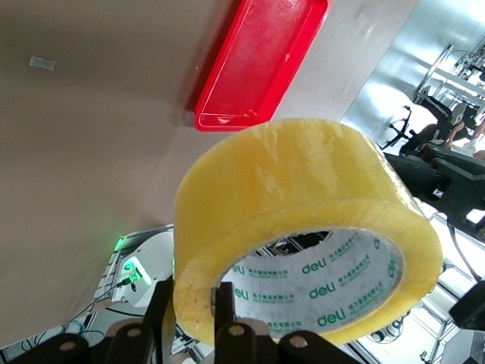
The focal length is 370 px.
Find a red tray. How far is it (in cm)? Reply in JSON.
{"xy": [284, 9], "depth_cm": 75.2}
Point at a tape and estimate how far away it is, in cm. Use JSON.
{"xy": [282, 180], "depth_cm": 12.7}
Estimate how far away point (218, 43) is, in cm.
68.1
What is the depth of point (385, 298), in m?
0.161
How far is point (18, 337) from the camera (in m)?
0.798
